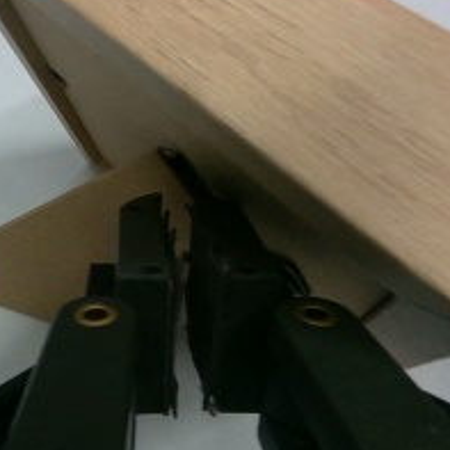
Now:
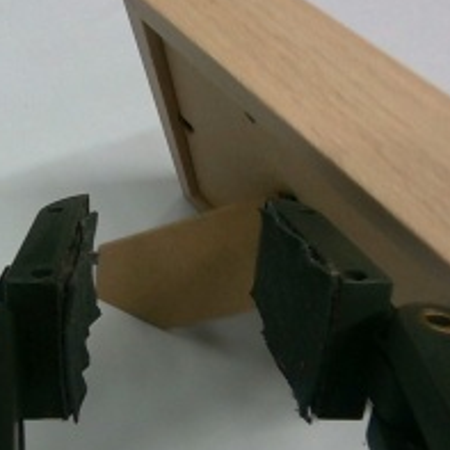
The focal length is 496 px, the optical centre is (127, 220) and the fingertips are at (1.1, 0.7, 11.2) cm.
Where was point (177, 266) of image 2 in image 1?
[63, 256]
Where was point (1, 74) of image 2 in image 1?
out of view
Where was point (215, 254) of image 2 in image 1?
[103, 236]
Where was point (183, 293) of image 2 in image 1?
[83, 283]
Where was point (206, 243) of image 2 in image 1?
[87, 224]
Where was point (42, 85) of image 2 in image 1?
out of view
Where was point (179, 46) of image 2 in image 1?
out of view
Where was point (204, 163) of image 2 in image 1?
[90, 120]
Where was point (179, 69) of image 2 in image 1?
[22, 7]
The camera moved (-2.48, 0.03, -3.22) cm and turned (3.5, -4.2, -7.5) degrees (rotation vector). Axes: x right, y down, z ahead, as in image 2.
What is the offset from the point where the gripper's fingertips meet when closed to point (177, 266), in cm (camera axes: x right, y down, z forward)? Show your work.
In image 1: (63, 256)
Lens distortion: small
With the camera's turn undone = (63, 256) rotated by (-3.5, 4.2, 7.5) degrees = (93, 280)
Disparity in x = 93 - 177 = -84 px
Pixels from centre = 93 - 127 = -34 px
Depth = (focal length × move right - pixels from centre × move ahead) / disparity = (496 × (-2.48) - (-34) × (-3.22)) / (-84) = (-1230.08 - 109.48) / (-84) = -1339.56 / (-84) = 15.9 cm
Right of the camera = (x - centre x) × depth / focal length = (177 - 127) × 15.9 / 496 = 1.6 cm
Down from the camera = (y - centre y) × depth / focal length = (266 - 220) × 15.9 / 496 = 1.5 cm
Offset = (right, down, depth) - fingertips = (1.6, 1.5, 15.9) - (1.1, 0.7, 11.2) = (0.5, 0.8, 4.7) cm
Is that point where the fingertips would close? no
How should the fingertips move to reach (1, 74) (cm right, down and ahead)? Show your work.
In image 1: out of view, so can't triangulate
Estimated depth ≈ 27.5 cm
Right of the camera ≈ -7.1 cm
Down from the camera ≈ -8.2 cm
Offset = (right, down, depth) - fingertips = (-7.1, -8.2, 27.5) - (1.1, 0.7, 11.2) = (-8.2, -8.9, 16.3) cm
Is that point where the fingertips would close? no
